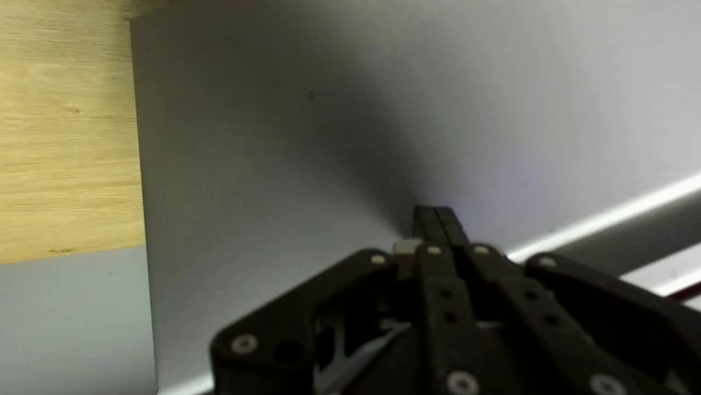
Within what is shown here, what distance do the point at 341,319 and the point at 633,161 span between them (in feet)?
0.51

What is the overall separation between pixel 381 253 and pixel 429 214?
43 mm

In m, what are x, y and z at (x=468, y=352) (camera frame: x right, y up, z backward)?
(0.022, -0.029, -0.076)

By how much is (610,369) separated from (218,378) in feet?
0.24

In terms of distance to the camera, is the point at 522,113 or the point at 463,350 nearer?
the point at 463,350

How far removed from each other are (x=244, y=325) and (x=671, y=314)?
102 mm

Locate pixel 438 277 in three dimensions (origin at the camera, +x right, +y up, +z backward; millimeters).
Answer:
(22, -20, -105)

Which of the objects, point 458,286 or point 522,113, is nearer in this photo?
point 458,286

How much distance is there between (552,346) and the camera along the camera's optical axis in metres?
0.08

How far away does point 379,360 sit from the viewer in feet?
0.28

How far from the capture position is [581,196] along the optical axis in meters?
0.18

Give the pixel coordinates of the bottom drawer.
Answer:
(306, 165)

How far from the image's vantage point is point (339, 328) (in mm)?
107

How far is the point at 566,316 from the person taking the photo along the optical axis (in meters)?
0.09

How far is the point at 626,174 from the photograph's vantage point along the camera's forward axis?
17.9 cm

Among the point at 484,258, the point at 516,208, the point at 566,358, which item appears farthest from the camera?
the point at 516,208

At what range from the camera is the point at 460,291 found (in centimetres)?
9.8

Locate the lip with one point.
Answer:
(605,219)

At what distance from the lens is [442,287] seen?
0.10 metres
